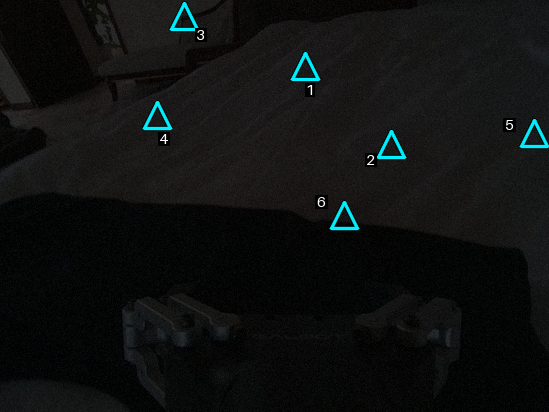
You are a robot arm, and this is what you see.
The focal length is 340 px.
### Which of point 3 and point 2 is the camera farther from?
point 3

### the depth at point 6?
about 338mm

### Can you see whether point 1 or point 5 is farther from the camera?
point 1

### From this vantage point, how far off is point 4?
about 693mm

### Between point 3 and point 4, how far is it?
about 3494mm

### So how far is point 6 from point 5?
about 276mm

